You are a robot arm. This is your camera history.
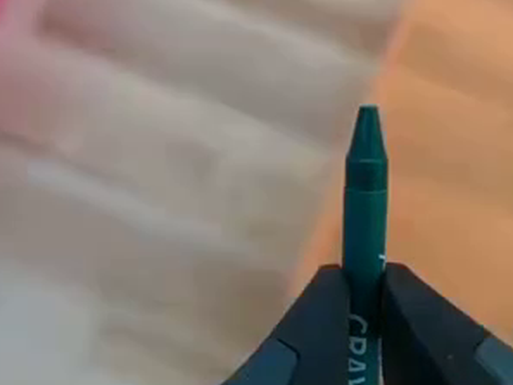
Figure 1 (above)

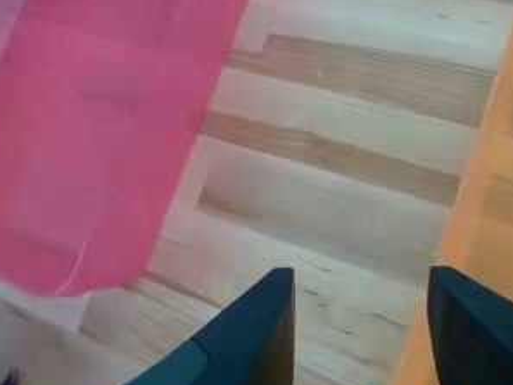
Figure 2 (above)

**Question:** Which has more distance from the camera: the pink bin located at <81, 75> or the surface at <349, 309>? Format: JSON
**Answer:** {"value": "pink bin located at <81, 75>"}

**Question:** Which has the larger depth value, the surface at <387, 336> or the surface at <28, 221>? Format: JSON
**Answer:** {"value": "surface at <28, 221>"}

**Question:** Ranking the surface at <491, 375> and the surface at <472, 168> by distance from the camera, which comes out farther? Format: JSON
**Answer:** {"value": "surface at <472, 168>"}

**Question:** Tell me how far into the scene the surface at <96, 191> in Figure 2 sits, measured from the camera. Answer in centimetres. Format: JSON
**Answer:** {"value_cm": 35.4}

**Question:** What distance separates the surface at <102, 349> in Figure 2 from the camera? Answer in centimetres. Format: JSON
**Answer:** {"value_cm": 32.9}

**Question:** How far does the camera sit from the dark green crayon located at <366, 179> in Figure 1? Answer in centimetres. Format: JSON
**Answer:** {"value_cm": 9.8}

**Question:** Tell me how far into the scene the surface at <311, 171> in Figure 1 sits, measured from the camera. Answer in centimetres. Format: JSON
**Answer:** {"value_cm": 23.8}

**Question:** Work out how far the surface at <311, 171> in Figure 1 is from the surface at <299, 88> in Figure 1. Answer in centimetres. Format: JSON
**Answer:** {"value_cm": 3.6}

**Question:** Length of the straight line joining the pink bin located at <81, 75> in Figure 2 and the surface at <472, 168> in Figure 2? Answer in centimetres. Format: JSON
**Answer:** {"value_cm": 25.7}

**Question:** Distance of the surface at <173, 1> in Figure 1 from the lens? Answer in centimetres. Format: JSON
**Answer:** {"value_cm": 24.8}

